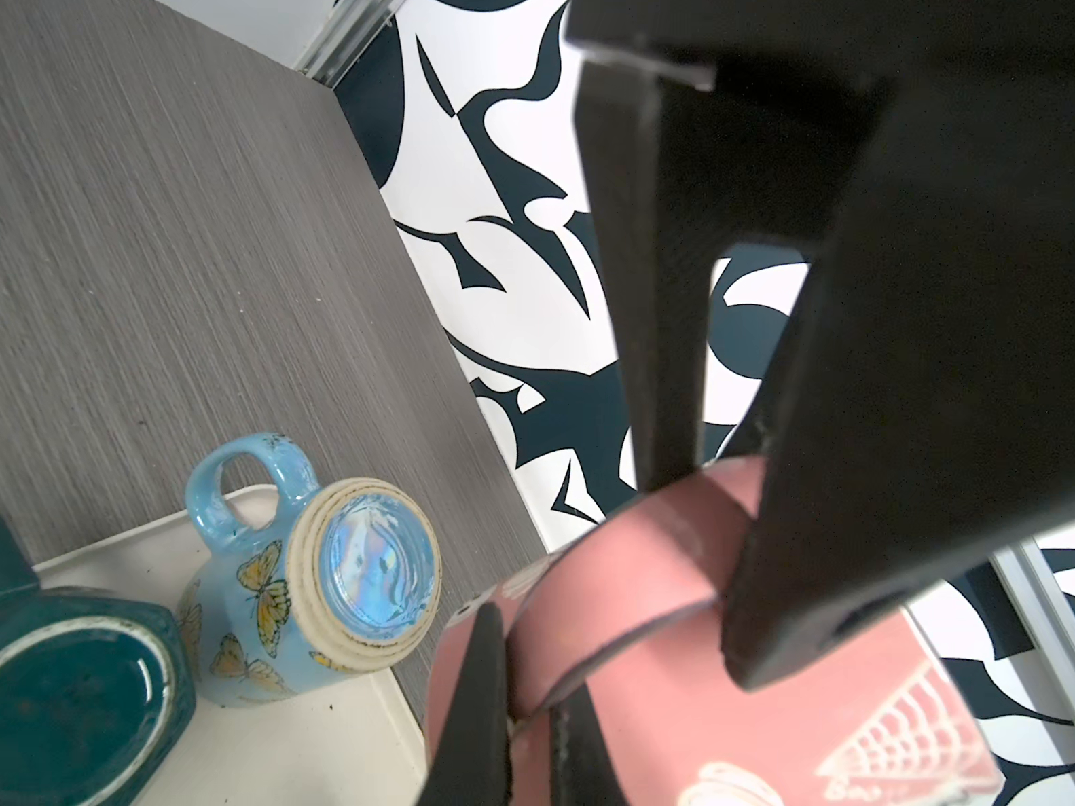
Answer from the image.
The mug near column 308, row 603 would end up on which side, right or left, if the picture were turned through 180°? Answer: Right
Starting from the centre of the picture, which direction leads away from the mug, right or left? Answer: Right
